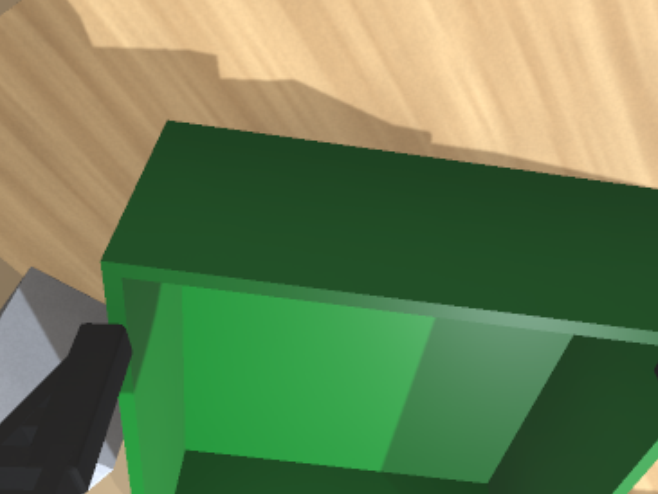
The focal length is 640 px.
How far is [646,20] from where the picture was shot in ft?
0.39

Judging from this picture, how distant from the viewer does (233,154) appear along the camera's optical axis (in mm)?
130

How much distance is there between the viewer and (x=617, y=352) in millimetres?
147

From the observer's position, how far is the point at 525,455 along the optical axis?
192 millimetres

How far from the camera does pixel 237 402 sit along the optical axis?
19.7cm

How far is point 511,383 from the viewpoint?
18.5 cm

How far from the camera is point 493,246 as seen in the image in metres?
0.12

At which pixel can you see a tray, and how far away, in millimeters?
[381, 401], 193 millimeters

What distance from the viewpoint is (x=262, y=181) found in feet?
0.41

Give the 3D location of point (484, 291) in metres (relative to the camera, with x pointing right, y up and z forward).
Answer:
(0.027, -0.008, 0.109)
